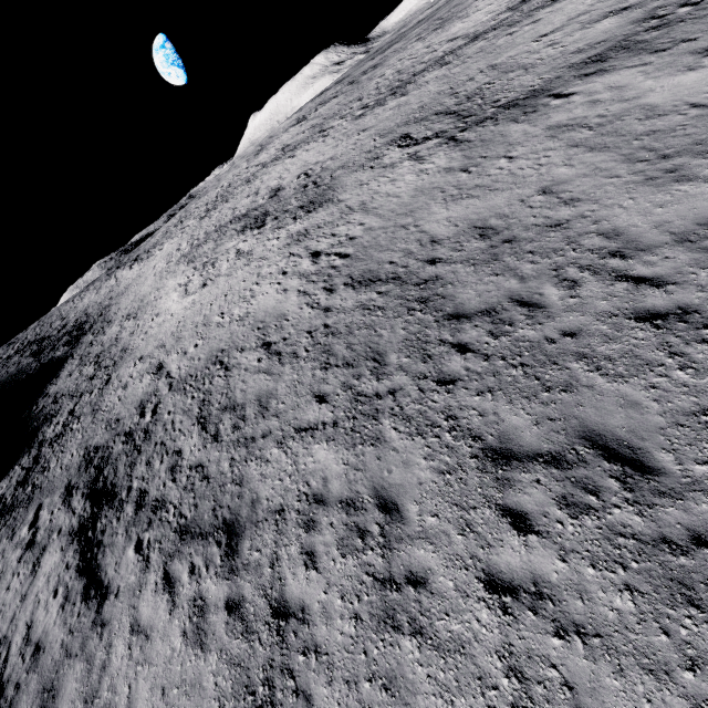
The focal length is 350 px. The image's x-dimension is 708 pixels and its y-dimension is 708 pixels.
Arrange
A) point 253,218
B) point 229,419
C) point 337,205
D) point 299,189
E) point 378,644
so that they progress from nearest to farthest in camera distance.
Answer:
point 378,644 → point 229,419 → point 337,205 → point 299,189 → point 253,218

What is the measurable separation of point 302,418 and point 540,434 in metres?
6.02

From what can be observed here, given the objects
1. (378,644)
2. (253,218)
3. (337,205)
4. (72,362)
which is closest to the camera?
(378,644)

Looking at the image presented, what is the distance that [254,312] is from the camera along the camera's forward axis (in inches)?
640

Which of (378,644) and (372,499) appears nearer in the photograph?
(378,644)

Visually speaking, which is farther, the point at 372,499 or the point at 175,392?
the point at 175,392

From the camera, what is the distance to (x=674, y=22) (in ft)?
45.3

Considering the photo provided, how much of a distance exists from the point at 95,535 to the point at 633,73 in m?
24.7

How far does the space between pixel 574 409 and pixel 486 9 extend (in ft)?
140

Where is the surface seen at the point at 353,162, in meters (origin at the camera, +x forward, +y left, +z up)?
(23.64, 0.04, 12.82)

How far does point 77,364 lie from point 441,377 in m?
33.9

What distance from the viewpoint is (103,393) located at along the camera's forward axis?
21.0 meters

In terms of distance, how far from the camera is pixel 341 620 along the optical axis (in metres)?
6.21

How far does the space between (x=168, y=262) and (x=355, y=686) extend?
44.2 meters

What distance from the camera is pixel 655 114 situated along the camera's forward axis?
10.9 m

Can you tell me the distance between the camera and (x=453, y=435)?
7.42m

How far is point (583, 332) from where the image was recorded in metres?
7.48

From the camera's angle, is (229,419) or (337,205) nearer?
(229,419)

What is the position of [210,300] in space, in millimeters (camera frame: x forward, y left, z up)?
(21172, 8568, 3209)

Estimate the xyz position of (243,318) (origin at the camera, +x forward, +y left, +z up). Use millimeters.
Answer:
(16562, 5150, 1682)

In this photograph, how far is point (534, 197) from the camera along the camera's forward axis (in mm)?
11250

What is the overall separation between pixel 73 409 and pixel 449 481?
2447 centimetres

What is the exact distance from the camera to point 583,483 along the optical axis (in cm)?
575
